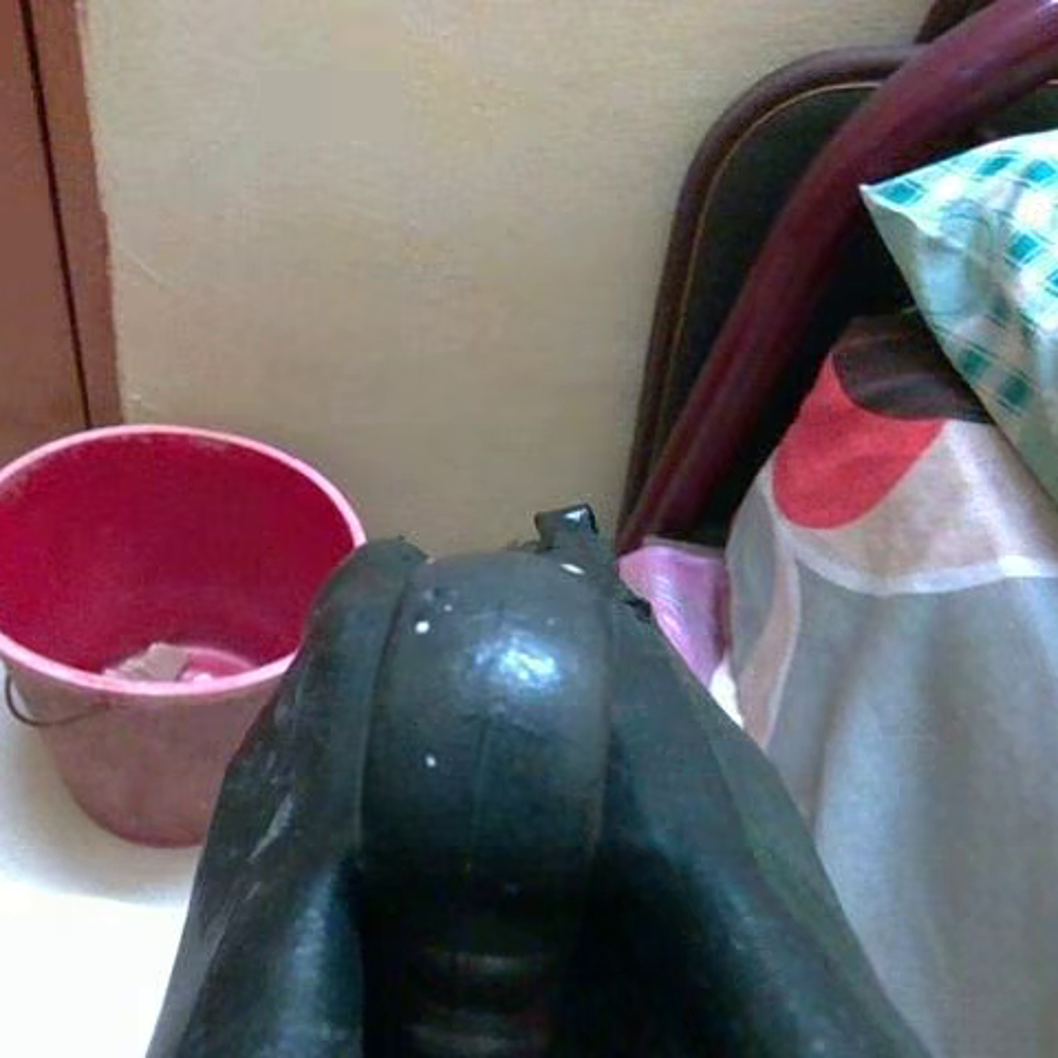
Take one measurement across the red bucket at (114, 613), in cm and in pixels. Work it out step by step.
Physical size ~ 27.5 cm
Edge pixels: (45, 744), (210, 433)
Size in the image = sqrt((210 - 45)**2 + (744 - 433)**2) = 352 px
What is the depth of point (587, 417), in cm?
75.6
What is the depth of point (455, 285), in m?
0.68
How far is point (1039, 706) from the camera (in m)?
0.34
